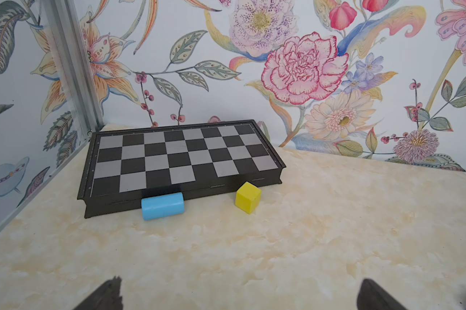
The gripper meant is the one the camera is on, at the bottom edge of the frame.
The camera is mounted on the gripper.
Prompt: teleop check: sideways distance from claw to the light blue cylinder near x=162, y=206? Roughly is fine.
Response: left: 11 centimeters

Prompt: How much approach distance remains between the fingertips and the light blue cylinder near x=162, y=206? Roughly is fine.
Response: about 21 centimeters

Prompt: How far does the TCP still need to travel forward to reach the level of the yellow cube near x=248, y=196? Roughly is fine.
Response: about 24 centimeters

